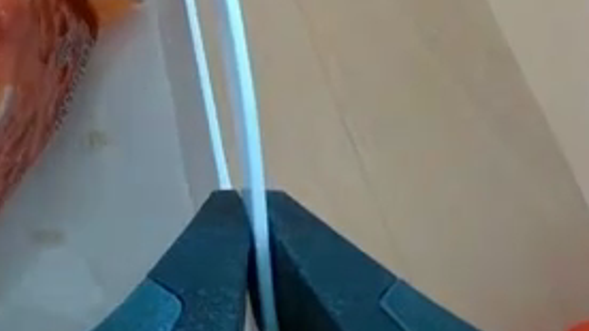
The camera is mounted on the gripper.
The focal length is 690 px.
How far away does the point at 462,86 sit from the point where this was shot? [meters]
0.171m
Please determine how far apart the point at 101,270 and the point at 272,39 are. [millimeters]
69mm
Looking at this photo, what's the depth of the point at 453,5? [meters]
0.174m
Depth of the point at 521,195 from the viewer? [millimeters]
167mm
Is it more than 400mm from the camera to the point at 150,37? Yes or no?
no
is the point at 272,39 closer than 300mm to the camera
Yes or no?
yes
